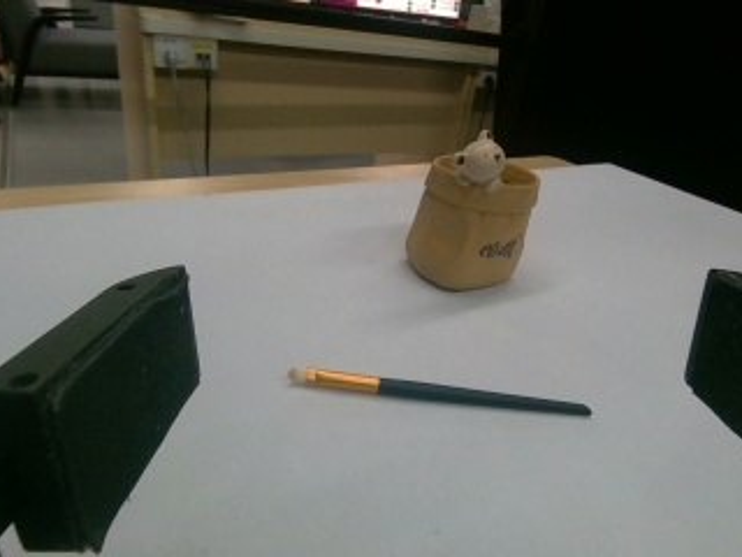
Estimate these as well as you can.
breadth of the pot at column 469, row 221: 7.2 centimetres.
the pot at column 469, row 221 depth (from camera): 32.2 centimetres.
